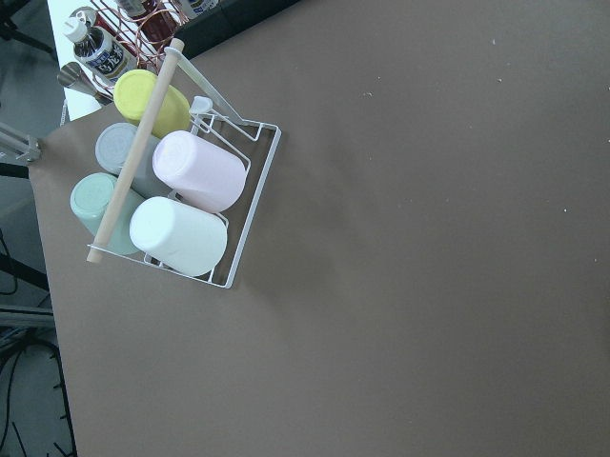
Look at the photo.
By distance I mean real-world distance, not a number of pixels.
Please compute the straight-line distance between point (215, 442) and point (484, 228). Approximately 0.407 m.
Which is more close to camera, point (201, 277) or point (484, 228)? Point (484, 228).
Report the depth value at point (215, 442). Approximately 0.536 m.
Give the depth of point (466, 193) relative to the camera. Approximately 0.523 m.
